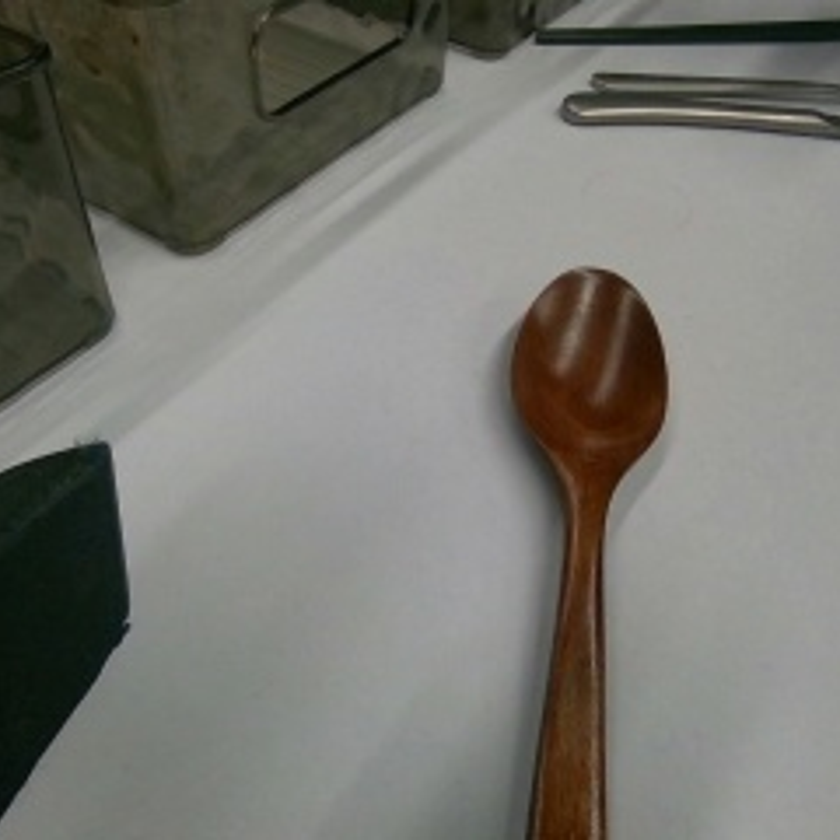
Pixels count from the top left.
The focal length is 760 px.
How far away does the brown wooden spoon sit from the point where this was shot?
~19.6 cm

